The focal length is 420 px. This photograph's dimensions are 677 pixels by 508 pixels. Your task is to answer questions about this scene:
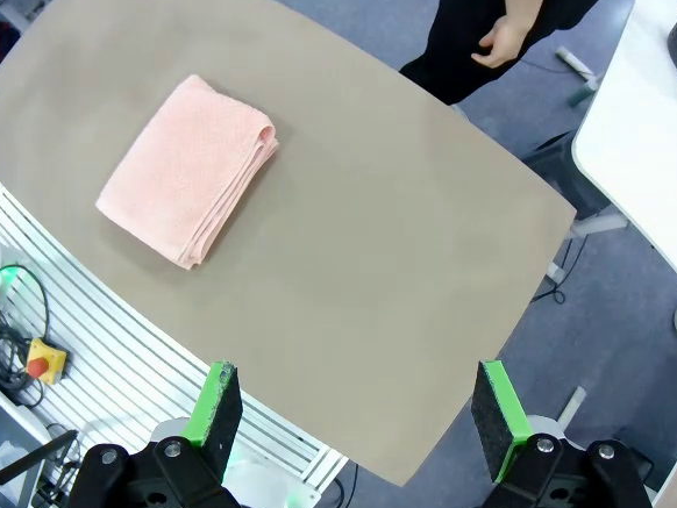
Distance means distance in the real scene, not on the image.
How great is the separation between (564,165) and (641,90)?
1.637ft

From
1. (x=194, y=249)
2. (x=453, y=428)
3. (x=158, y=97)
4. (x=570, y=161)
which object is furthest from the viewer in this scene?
(x=453, y=428)

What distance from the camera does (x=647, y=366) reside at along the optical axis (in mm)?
1623

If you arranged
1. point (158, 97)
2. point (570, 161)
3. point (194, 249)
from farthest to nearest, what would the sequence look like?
point (570, 161)
point (158, 97)
point (194, 249)

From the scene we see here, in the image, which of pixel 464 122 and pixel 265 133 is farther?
pixel 464 122

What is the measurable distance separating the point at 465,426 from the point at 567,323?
618mm

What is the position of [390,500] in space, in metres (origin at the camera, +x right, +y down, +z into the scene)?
(0.213, 1.021, 1.528)

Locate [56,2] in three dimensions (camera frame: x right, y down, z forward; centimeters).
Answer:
(-64.7, -57.9, 68.1)

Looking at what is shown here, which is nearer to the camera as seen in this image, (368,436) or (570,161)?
(368,436)

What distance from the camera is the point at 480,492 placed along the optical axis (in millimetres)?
1548

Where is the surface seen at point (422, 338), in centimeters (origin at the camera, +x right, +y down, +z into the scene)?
(13.8, 13.9, 67.1)

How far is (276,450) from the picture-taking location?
0.77m

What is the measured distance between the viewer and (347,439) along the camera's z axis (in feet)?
2.13

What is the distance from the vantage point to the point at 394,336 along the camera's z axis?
0.67 meters

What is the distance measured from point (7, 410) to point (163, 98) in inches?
29.06

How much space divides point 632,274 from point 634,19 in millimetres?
1286

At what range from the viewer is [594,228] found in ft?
3.58

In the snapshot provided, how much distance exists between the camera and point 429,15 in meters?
1.65

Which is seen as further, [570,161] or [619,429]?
[619,429]

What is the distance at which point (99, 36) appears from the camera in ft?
2.23

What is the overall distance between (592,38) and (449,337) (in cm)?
208.1

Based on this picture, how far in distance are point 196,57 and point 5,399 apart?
0.83 meters

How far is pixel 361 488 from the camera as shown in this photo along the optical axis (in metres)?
1.53
